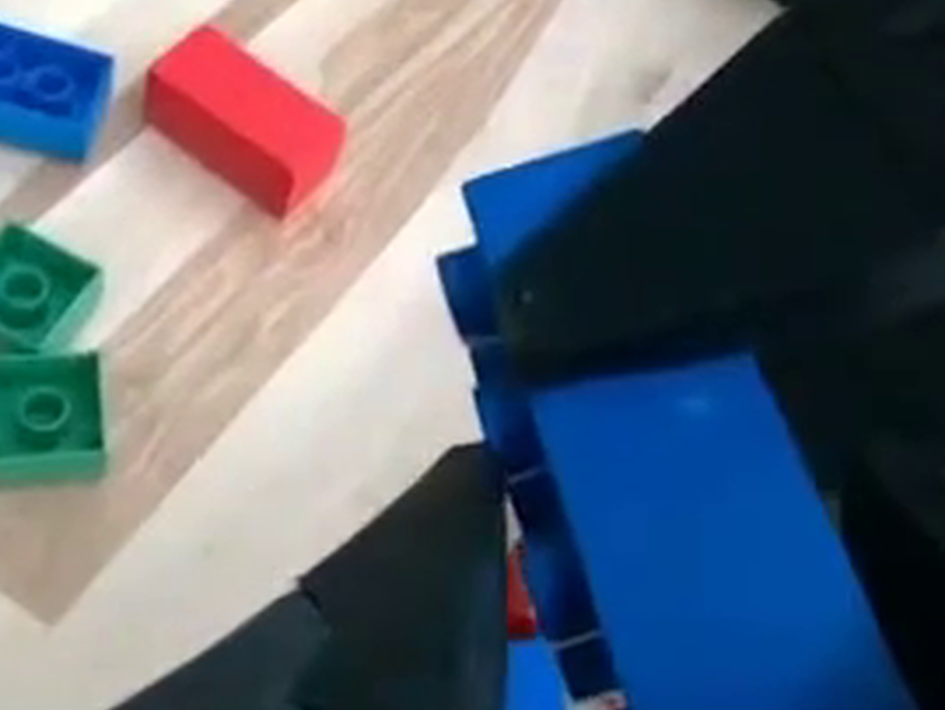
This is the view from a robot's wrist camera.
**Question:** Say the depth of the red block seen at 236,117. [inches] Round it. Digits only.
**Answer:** 15

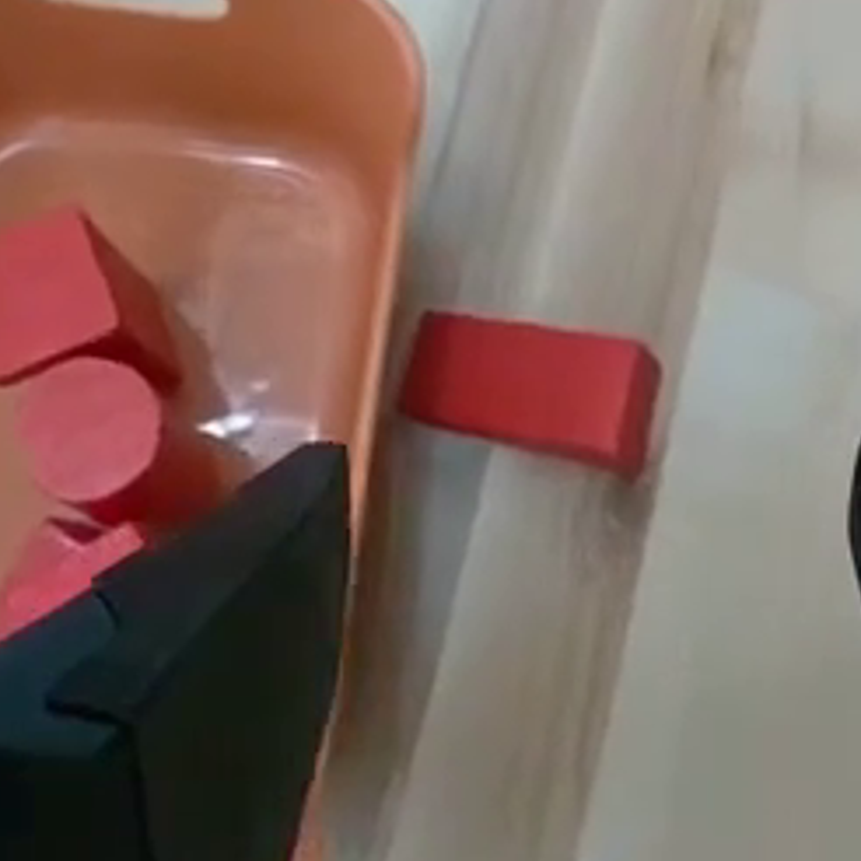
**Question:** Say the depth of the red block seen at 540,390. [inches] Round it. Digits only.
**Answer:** 11

